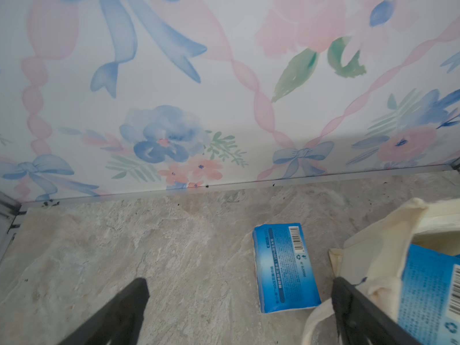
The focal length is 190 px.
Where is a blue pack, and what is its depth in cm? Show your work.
Location: (287, 286)
Edge pixels: (256, 269), (310, 263)
Span in pixels = √((310 - 256)² + (269 - 263)²) = 54 px
True span ≈ 9.3 cm
Depth = focal length · true span / span in pixels = 190 · 9.3 / 54 = 32.7 cm
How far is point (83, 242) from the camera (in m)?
0.400
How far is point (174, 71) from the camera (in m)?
0.279
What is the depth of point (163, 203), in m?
0.452
